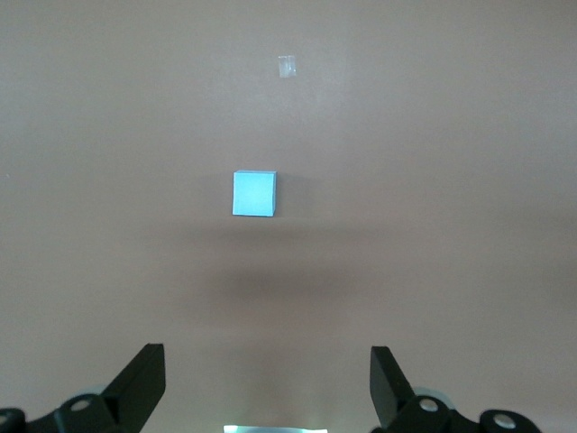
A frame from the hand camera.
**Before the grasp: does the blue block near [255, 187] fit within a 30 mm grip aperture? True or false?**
False.

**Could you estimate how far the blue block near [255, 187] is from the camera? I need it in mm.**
506

